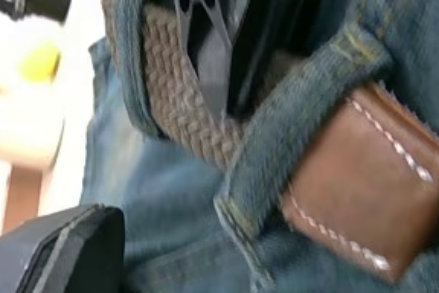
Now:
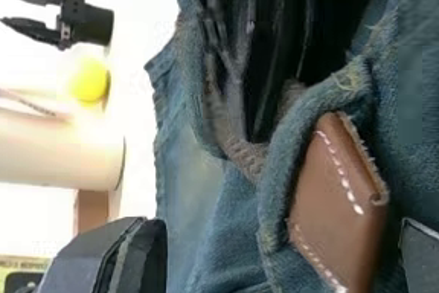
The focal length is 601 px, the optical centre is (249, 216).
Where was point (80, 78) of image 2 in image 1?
[28, 52]
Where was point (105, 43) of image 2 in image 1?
[60, 20]
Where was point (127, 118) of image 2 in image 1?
[69, 98]
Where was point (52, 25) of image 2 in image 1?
out of view
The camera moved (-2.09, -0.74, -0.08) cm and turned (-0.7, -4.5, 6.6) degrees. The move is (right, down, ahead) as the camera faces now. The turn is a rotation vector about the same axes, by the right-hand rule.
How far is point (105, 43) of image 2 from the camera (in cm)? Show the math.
Same point in image 1: (60, 20)
Lens distortion: small
With the camera's turn undone = (60, 20) rotated by (0.7, 4.5, -6.6) degrees = (89, 36)
Disparity in x = 89 - 105 = -16 px
Pixels from centre = 89 - 249 = -160 px
Depth = (focal length * move right - pixels from centre * move ahead) / disparity = (601 * (-2.09) - (-160) * (-0.08)) / (-16) = (-1256.09 - 12.8) / (-16) = -1268.89 / (-16) = 79.3 cm
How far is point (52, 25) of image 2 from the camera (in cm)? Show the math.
Same point in image 1: out of view, so can't triangulate
Estimated depth ≈ 81.8 cm
